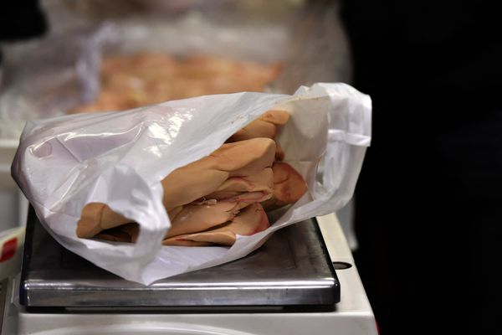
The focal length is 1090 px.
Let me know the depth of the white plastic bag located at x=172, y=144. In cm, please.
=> 111.5
